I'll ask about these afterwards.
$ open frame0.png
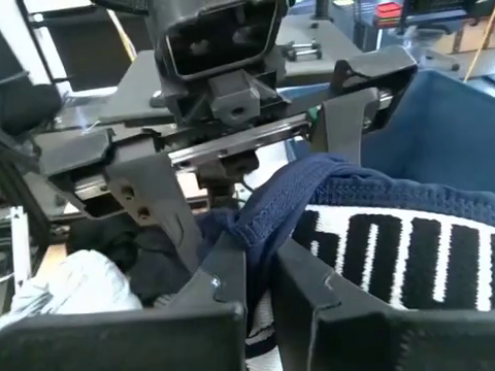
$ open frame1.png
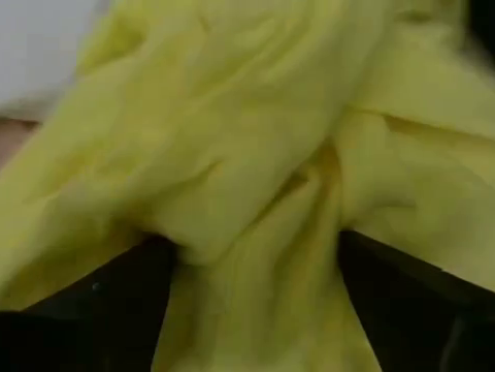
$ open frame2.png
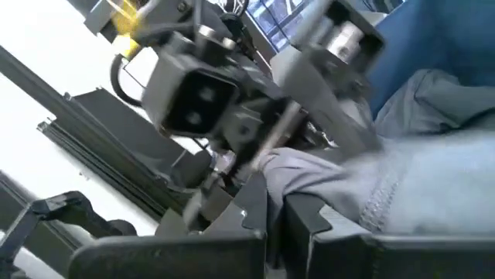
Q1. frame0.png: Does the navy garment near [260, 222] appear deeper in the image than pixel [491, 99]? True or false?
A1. false

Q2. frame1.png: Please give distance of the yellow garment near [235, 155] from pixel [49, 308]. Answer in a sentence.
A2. From the yellow garment near [235, 155] to pixel [49, 308] it is 6.1 centimetres.

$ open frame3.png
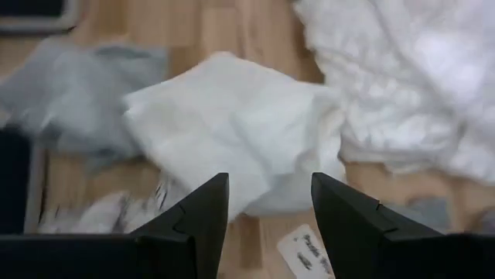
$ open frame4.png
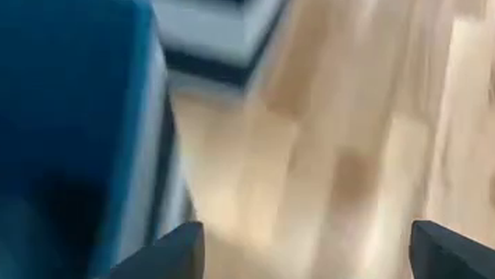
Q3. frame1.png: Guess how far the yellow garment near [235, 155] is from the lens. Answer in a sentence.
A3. The picture puts the yellow garment near [235, 155] at a depth of 9.9 centimetres.

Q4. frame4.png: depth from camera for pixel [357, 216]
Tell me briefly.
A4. Along the camera's viewing axis, pixel [357, 216] is 40.1 centimetres out.

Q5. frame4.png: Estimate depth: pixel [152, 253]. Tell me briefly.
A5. Measured from the camera, pixel [152, 253] is 8.5 centimetres away.

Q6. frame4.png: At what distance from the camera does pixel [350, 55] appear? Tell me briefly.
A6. Measured from the camera, pixel [350, 55] is 48.4 centimetres away.

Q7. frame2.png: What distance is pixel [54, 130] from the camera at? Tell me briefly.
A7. The z-distance from the camera to pixel [54, 130] is 242.2 centimetres.

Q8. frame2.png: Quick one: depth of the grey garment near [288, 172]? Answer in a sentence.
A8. Judging by eye, the grey garment near [288, 172] is 9.6 centimetres from the camera.

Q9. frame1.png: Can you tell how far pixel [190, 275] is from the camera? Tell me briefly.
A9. Looking through the camera, pixel [190, 275] is about 10.3 centimetres away.

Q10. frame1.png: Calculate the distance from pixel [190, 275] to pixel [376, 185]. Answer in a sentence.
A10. The segment joining pixel [190, 275] and pixel [376, 185] has a length of 6.5 centimetres.

